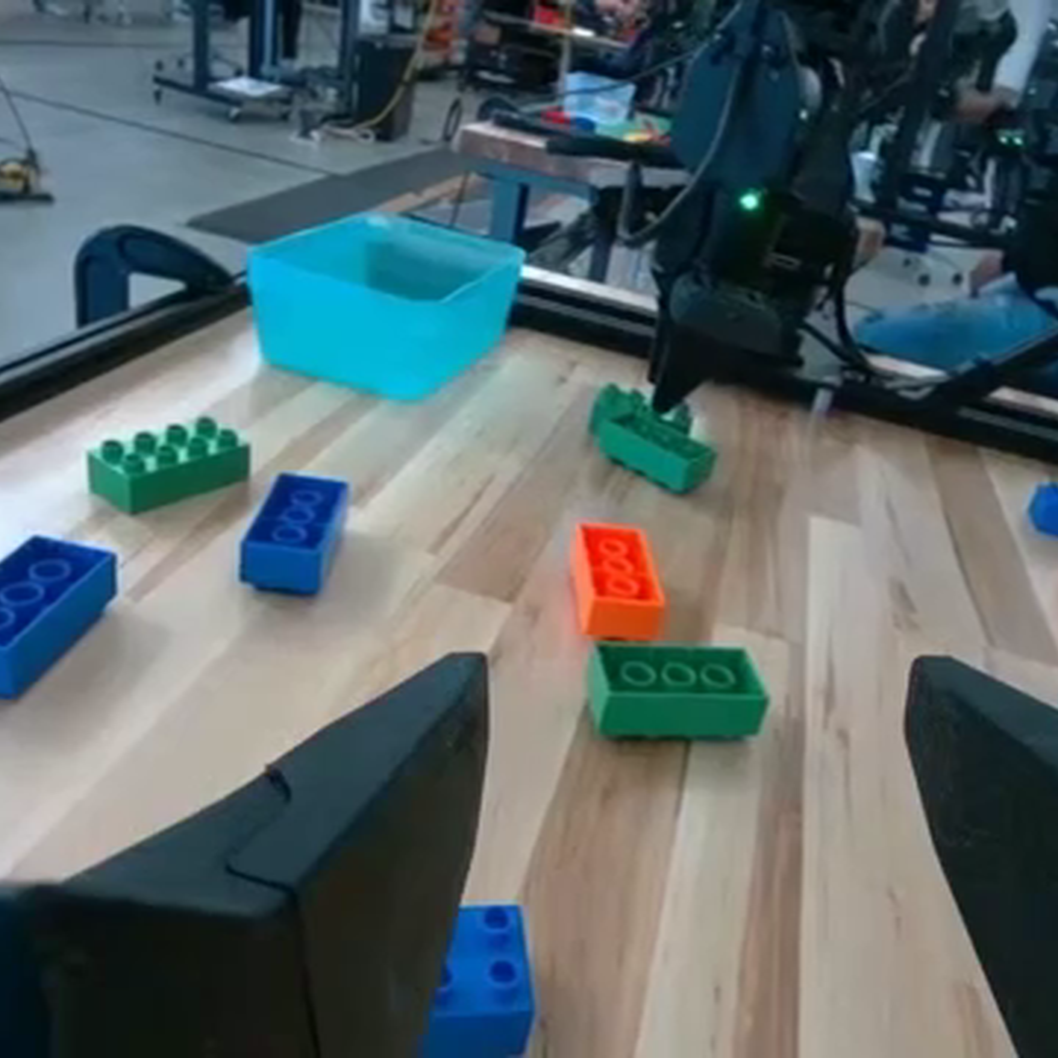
Input: Once the picture is given a quarter turn to the right, is the blue brick @ (292, 533) positioned lower or higher than the green block @ (671, 692)?
Output: higher
Input: If the blue brick @ (292, 533) slid sideways at a constant speed, which way, right or left, would get it out of the photo later?
Output: right
Input: Sweeping upward from the bottom border of the picture, would the green block @ (671, 692) be reached after the blue brick @ (292, 533)?
Output: no
